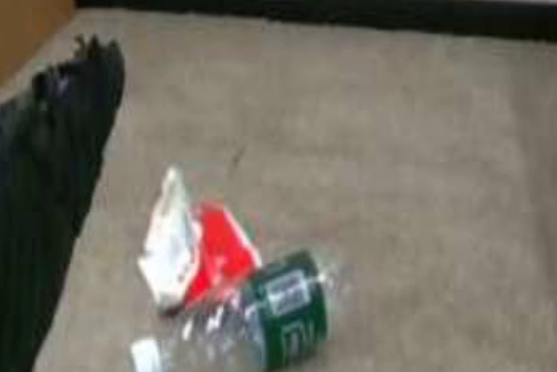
Determine whether the green label seen at column 289, row 292 is narrower than 10 cm. True or false? True
Along the viewing direction, how far away is the bottle seen at column 251, row 329? About 60.8 cm from the camera.
Guess how far the green label seen at column 289, row 292 is from the lens. 61.6 cm or so.
